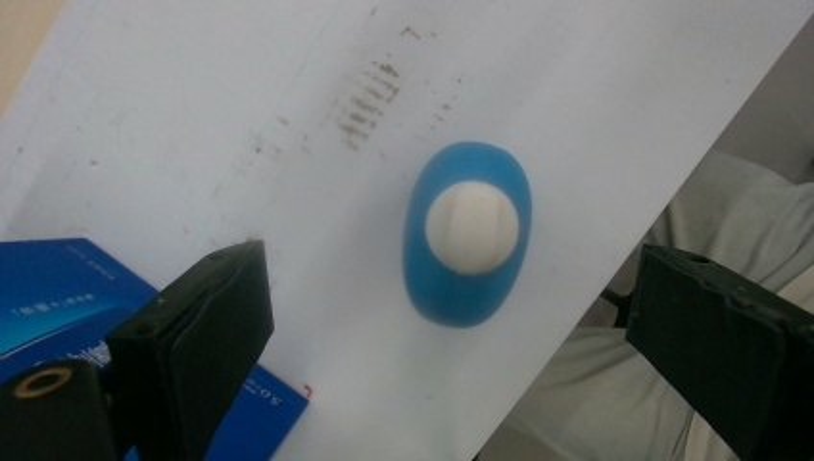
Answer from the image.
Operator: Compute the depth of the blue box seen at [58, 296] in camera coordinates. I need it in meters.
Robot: 0.282
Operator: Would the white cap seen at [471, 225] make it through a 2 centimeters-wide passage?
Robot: No.
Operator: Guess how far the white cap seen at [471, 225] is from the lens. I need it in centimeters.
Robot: 14.1
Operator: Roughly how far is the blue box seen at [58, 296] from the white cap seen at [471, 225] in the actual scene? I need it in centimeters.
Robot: 29.9
